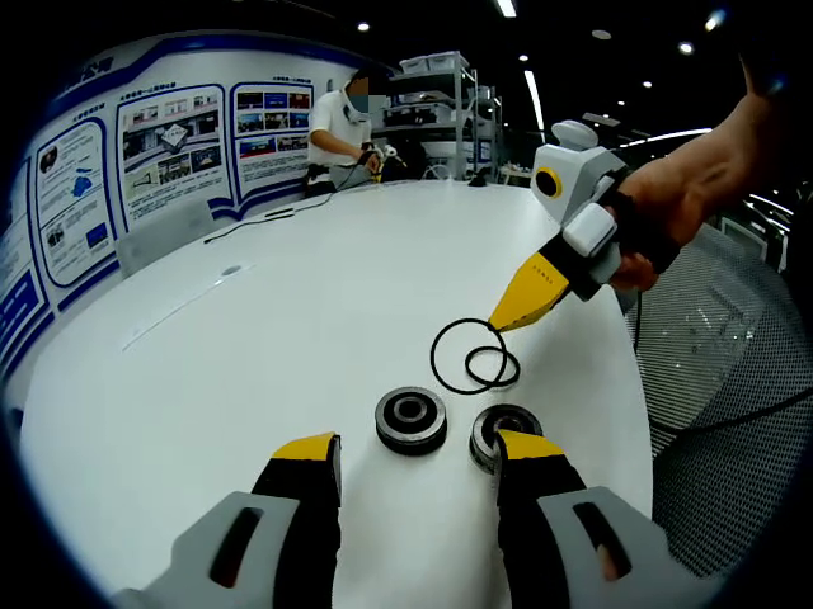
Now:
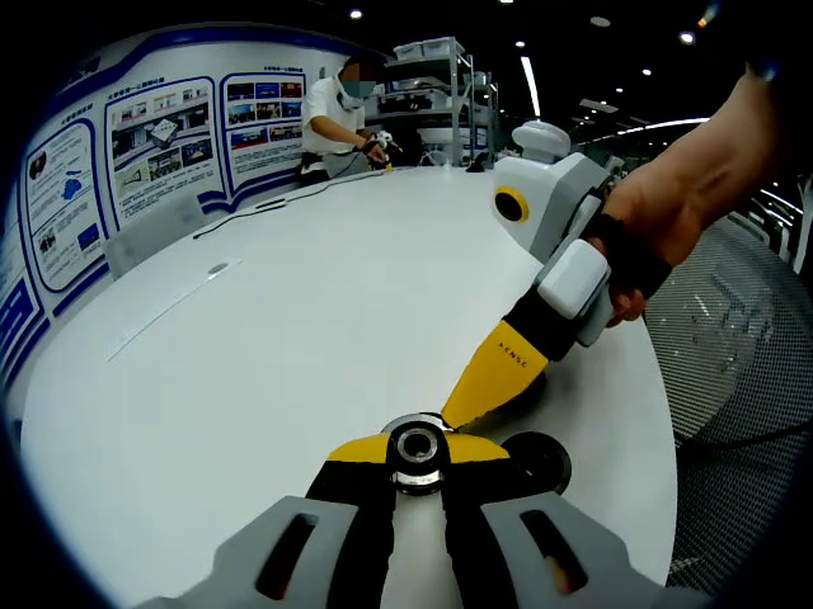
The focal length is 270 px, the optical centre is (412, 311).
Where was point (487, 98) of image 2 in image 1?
[490, 112]
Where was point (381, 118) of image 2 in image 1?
[387, 131]
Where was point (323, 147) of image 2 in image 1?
[329, 160]
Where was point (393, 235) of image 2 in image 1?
[396, 244]
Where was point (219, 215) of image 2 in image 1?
[226, 221]
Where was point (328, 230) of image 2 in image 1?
[335, 239]
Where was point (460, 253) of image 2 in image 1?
[457, 261]
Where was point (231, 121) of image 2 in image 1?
[240, 129]
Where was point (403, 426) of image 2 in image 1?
[396, 396]
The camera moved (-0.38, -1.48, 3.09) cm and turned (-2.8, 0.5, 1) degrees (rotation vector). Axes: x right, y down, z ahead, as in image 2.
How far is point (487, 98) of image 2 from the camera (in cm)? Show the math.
Match in image 1: (490, 112)
Lens distortion: too large to triangulate
Depth by eye ~ 266.2 cm
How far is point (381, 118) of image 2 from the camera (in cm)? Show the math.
Match in image 1: (387, 131)
Lens distortion: too large to triangulate
Depth by eye ~ 203.5 cm
